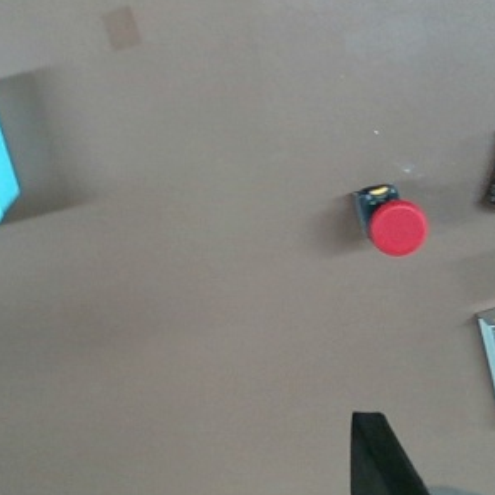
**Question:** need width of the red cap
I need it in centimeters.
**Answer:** 3.9 centimeters.

